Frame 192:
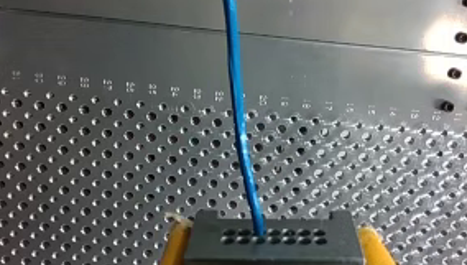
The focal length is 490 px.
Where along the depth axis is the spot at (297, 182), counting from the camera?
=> 467 millimetres.
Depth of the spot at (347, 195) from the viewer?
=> 468 millimetres.
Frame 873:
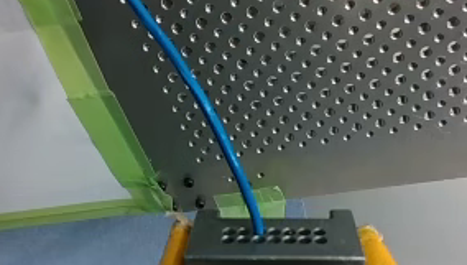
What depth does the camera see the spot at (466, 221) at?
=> 759 millimetres.
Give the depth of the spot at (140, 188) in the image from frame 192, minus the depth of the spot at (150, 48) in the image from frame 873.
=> 75 millimetres.
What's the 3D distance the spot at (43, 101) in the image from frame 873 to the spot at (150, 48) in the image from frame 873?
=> 120 millimetres.
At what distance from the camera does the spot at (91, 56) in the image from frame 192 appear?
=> 451 millimetres.
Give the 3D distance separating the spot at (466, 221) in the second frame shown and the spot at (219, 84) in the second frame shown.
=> 543 millimetres.
